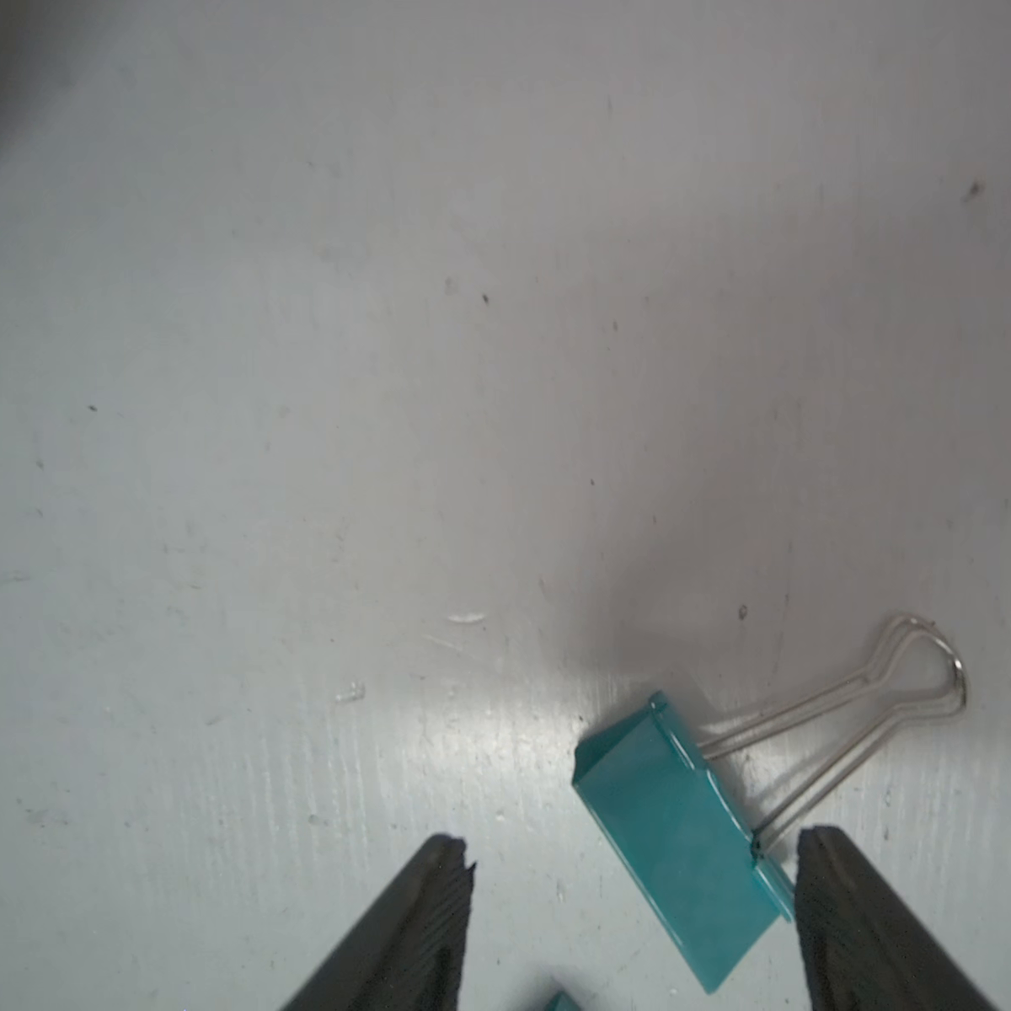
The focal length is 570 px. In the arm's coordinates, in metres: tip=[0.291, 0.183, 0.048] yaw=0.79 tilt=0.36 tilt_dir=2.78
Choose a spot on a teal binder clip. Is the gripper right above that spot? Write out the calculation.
Teal binder clip: at (715, 886)
Where the gripper would land: (616, 760)
Gap right in the picture ≈ 0.021 m
Gap up in the picture ≈ -0.024 m
Picture right, in the arm's axes = (cos(yaw), sin(yaw)) = (cos(0.79), sin(0.79)) = (0.704, 0.710)
Picture up, in the arm's axes = (-sin(yaw), cos(yaw)) = (-0.710, 0.704)
Move = gap right × picture right + gap up × picture up = 0.021 × (0.704, 0.710) + (-0.024) × (-0.710, 0.704) = (0.032, -0.002) m
Goal = tip + move = (0.291, 0.183) + (0.032, -0.002) = (0.323, 0.181) m
Distance to move = √(0.032² + (-0.002)²) = 0.032 m
Lined up (within 0.02 m)? 0.032 ≥ 0.02, so no
